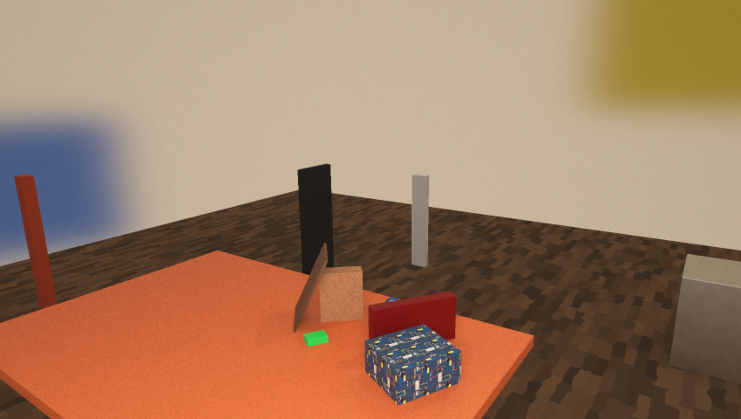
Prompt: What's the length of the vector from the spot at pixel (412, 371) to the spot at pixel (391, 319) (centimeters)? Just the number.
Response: 17.5

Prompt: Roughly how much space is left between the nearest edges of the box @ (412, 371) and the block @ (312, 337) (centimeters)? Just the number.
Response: 14.6

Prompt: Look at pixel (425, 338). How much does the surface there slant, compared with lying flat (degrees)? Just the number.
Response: 0

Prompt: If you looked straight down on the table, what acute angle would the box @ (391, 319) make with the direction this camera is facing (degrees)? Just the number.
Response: 70

